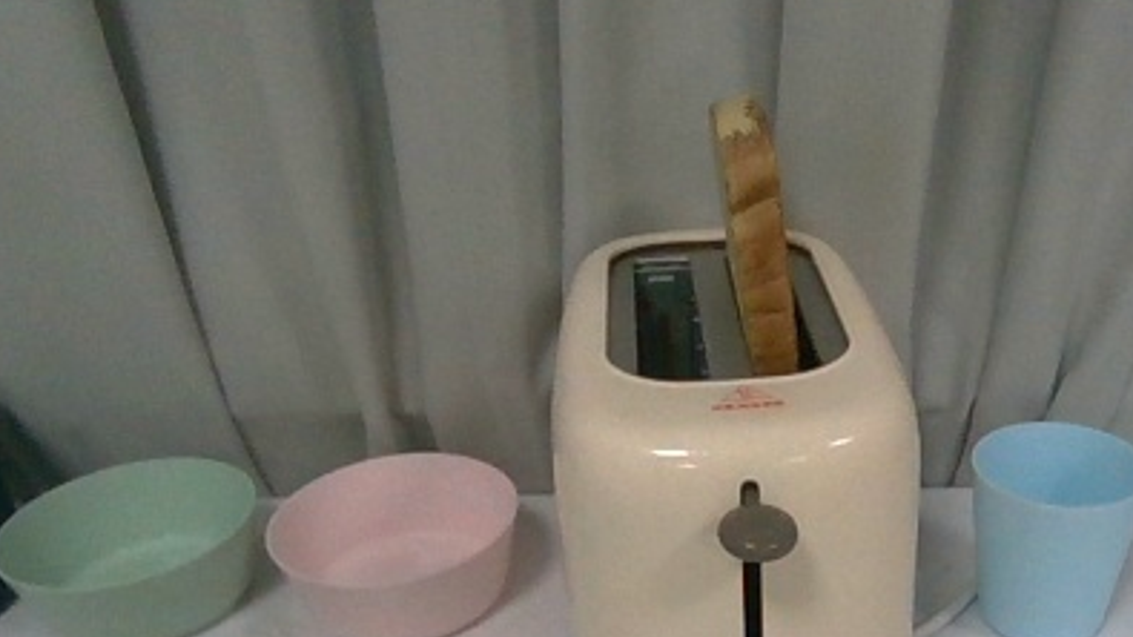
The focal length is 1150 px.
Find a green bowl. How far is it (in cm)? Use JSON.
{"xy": [159, 523], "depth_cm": 59.8}
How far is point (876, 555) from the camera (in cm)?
38.2
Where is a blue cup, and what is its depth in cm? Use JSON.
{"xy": [1062, 569], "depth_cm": 48.4}
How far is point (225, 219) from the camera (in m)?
0.55
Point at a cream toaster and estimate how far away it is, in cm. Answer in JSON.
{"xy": [738, 509], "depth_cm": 35.2}
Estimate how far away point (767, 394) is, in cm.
38.1
